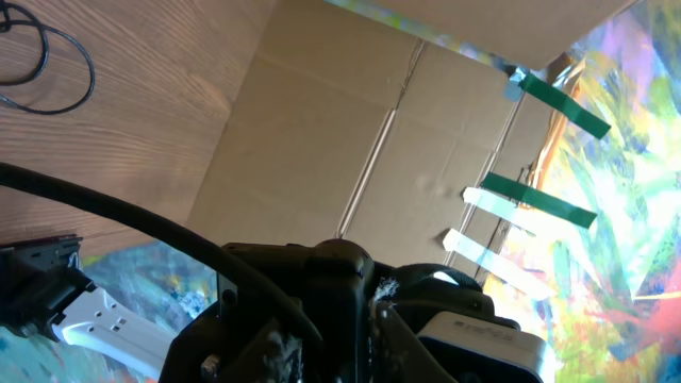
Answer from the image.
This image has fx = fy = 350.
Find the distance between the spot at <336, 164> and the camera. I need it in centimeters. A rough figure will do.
99 centimeters
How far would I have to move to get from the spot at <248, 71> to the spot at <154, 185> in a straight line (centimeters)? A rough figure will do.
43 centimeters
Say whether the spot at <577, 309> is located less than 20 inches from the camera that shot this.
nope
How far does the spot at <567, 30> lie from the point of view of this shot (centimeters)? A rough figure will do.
69 centimeters
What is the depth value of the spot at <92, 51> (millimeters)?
510 millimeters
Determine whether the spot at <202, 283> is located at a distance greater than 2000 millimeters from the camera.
nope
